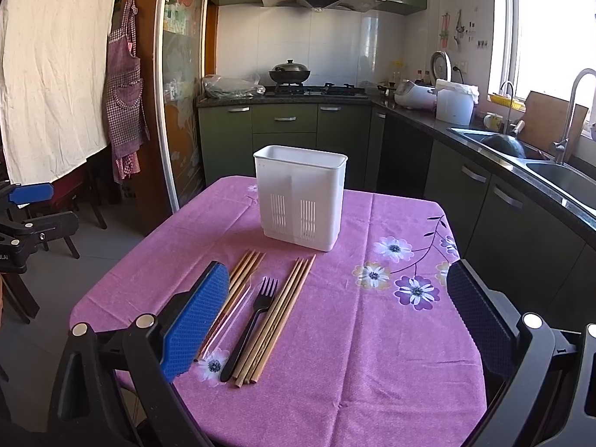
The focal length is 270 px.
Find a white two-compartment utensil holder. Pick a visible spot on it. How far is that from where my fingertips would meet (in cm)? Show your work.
Where the fingertips would meet: pixel (336, 265), depth ≈ 12.9 cm
White two-compartment utensil holder: pixel (299, 196), depth ≈ 41.3 cm
Ahead = object depth - fingertip depth = 41.3 - 12.9 = 28.4 cm
Right of the fingertips ≈ -5.4 cm
Down from the fingertips ≈ -2.9 cm
Total distance = sqrt(ahead^2 + right^2 + down^2) = sqrt(28.4^2 + (-5.4)^2 + (-2.9)^2) = 29.1 cm
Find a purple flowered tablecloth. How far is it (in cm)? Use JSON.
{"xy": [380, 383], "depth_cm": 24.0}
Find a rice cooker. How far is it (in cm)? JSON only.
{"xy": [417, 96], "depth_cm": 148.7}
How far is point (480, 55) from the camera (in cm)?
137.3
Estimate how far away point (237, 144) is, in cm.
184.4
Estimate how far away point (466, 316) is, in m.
0.085
